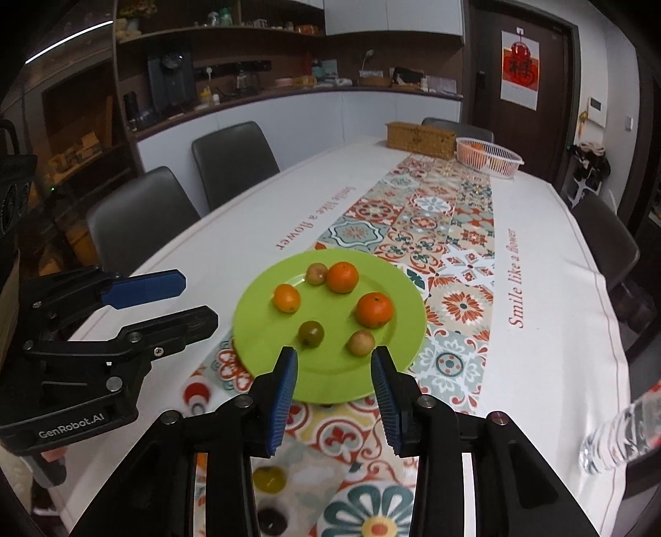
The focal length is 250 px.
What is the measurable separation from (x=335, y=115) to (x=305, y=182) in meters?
1.365

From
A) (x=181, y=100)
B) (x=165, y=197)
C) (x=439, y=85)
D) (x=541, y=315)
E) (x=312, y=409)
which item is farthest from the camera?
(x=439, y=85)

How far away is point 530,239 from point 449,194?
0.225 meters

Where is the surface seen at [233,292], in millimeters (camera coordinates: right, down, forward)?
(-143, 11, 342)

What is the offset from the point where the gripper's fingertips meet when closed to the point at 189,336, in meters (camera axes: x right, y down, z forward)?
(-0.073, -0.011, -0.020)

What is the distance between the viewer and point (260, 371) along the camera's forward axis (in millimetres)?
233

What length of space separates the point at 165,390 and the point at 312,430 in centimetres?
17.8

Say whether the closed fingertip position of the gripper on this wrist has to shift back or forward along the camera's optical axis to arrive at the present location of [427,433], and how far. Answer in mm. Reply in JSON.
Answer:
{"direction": "back", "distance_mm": 66}

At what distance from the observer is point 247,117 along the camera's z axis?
0.986m

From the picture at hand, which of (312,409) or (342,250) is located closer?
(312,409)

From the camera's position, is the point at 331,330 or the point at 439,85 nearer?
the point at 331,330

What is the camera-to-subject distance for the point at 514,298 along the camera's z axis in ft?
0.992

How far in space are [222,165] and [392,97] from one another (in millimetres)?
1325

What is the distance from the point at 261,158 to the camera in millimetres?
1036

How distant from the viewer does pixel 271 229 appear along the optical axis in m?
0.456

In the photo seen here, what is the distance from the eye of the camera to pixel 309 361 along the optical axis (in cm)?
25.4

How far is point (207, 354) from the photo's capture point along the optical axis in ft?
0.879

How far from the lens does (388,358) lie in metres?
0.105

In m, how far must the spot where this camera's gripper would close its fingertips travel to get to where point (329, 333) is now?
0.151

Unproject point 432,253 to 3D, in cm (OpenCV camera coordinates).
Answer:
(15.5, -5.0, 38.2)

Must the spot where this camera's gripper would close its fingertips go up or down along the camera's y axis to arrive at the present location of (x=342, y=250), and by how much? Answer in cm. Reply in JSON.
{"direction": "up", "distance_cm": 8.5}

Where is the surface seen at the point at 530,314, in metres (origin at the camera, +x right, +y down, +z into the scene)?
(0.276, 0.042, 0.280)

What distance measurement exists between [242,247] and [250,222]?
86mm

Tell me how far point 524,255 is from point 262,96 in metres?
1.317

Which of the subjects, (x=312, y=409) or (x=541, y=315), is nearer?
(x=312, y=409)

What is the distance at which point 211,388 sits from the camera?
236mm

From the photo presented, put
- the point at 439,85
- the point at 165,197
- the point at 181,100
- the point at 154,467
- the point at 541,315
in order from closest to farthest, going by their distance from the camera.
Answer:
the point at 154,467
the point at 541,315
the point at 165,197
the point at 181,100
the point at 439,85
